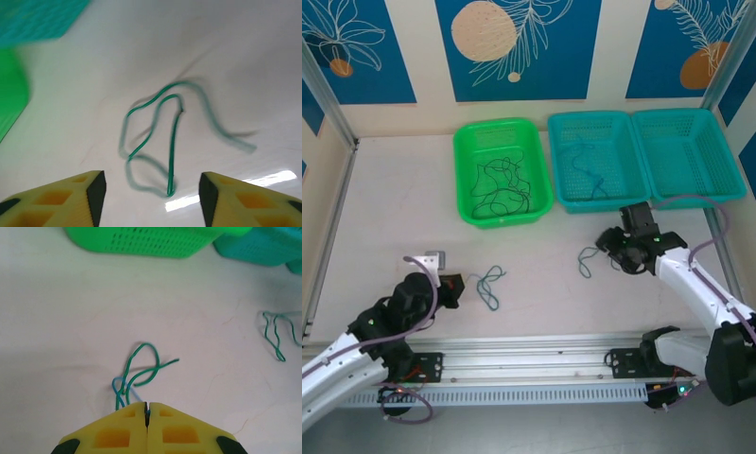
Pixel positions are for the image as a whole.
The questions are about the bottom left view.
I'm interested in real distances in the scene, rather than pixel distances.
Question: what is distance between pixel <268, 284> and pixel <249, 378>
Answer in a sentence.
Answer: The distance is about 0.250 meters.

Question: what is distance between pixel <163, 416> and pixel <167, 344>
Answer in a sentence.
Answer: The distance is about 0.181 meters.

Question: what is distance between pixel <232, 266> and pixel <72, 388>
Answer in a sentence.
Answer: The distance is about 0.360 meters.

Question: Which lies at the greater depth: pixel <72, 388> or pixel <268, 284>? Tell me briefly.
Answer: pixel <268, 284>

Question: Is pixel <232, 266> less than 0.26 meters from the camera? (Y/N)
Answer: N.

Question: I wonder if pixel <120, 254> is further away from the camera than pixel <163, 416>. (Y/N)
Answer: Y.

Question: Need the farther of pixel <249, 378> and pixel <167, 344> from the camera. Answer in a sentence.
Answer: It would be pixel <249, 378>.

